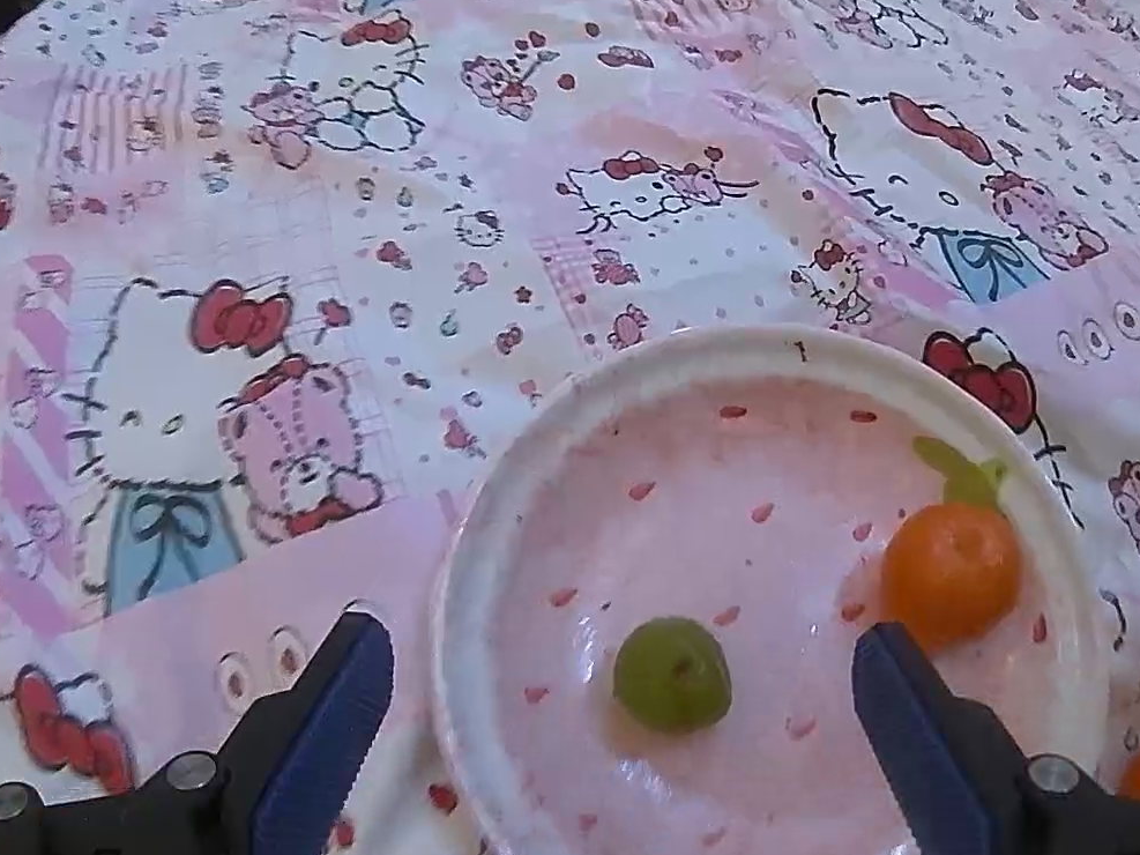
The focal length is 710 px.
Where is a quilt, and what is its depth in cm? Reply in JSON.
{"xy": [499, 103], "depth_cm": 30.6}
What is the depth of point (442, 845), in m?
0.159
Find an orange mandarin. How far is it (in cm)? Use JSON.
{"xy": [950, 572], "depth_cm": 18.2}
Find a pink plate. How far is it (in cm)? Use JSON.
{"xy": [499, 507], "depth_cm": 19.4}
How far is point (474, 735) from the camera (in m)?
0.162
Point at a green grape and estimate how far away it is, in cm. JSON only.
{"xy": [671, 673], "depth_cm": 17.1}
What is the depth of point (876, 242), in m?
0.248
